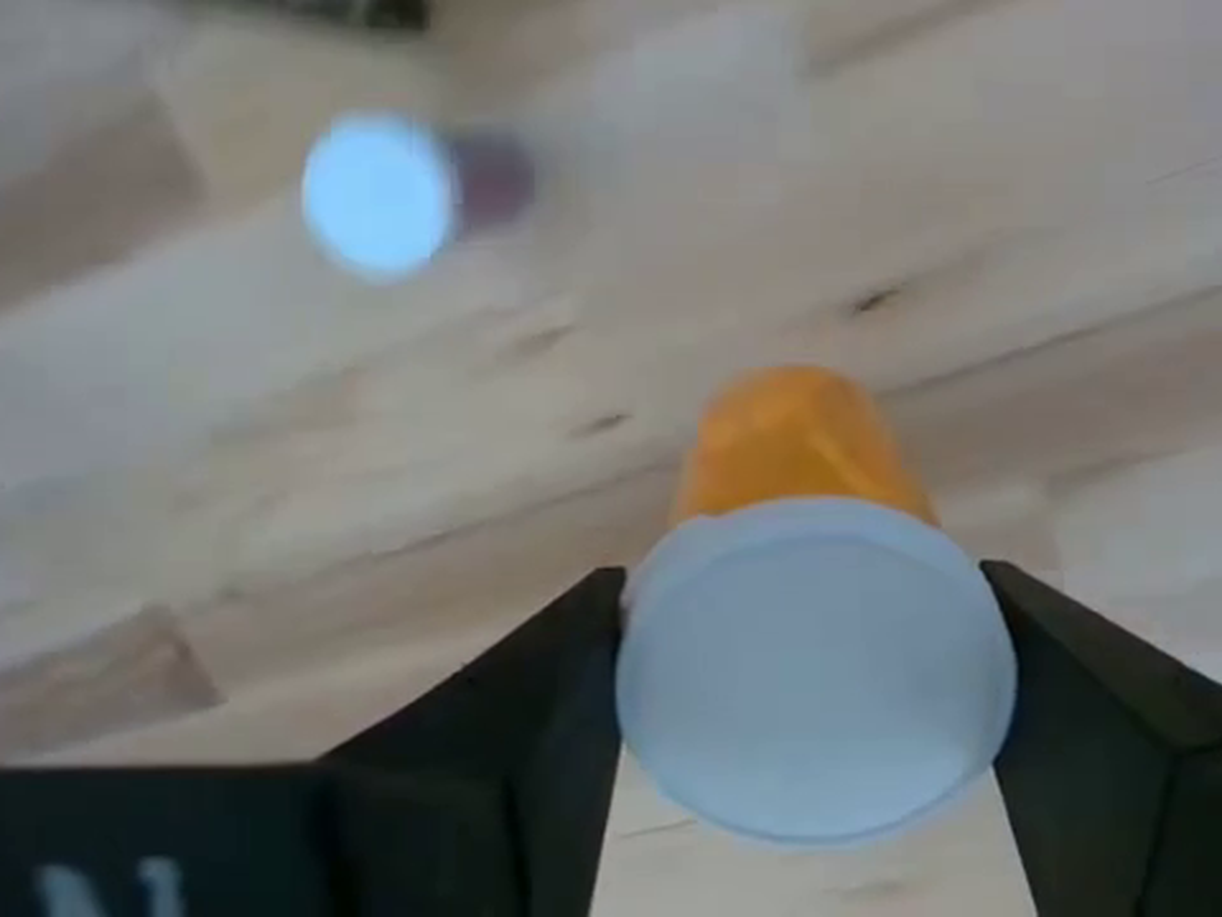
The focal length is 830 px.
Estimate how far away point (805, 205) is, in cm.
19.0
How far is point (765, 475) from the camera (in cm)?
10.5
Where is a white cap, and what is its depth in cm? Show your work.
Location: (818, 650)
Opposite edges: (617, 673), (1014, 673)
Apparent span = 1014 − 617 = 397 px
Physical span ≈ 4.2 cm
Distance from the camera = focal length × physical span / apparent span = 830 × 4.2 / 397 = 8.8 cm
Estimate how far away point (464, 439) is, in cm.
22.0
